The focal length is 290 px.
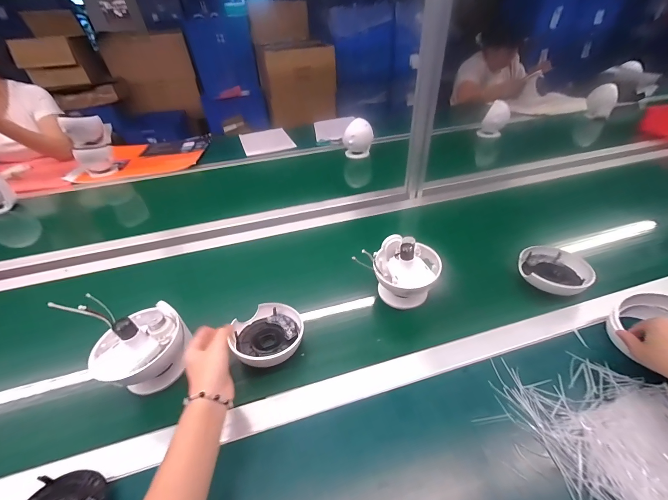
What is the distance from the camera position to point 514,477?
33.2 cm

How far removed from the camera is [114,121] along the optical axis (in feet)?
6.914

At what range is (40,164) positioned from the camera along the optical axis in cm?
116.0

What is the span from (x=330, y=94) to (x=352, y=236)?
1.553m

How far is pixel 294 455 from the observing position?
0.356m

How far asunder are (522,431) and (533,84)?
5.824 ft

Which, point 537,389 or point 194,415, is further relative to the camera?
point 537,389

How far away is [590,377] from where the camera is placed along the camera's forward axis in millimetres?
413

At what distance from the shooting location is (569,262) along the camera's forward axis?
561 millimetres

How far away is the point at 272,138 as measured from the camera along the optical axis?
1315 mm

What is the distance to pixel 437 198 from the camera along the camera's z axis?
1.187 meters

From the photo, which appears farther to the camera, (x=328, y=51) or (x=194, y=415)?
(x=328, y=51)

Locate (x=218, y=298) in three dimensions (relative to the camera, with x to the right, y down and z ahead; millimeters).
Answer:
(-456, 190, 1128)

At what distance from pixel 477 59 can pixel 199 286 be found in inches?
70.86

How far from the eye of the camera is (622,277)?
66.6cm

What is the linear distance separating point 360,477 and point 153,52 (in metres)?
2.932

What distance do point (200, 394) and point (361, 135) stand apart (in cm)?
97.8

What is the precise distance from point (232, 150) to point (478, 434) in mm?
1222

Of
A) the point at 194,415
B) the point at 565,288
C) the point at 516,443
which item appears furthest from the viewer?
the point at 565,288

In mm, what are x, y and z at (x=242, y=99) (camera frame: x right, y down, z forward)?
(-773, -1274, 2413)

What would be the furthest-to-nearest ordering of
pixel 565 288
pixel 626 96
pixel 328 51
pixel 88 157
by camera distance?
pixel 328 51 > pixel 626 96 > pixel 88 157 > pixel 565 288

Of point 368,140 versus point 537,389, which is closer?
point 537,389

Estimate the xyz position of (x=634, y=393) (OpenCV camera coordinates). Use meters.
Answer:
(0.411, 0.196, 0.390)
